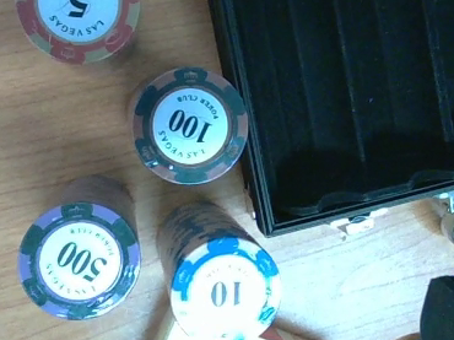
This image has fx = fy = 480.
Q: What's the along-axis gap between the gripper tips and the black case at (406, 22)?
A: 15.6 cm
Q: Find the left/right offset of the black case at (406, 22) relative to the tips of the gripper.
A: 9.7 cm to the right
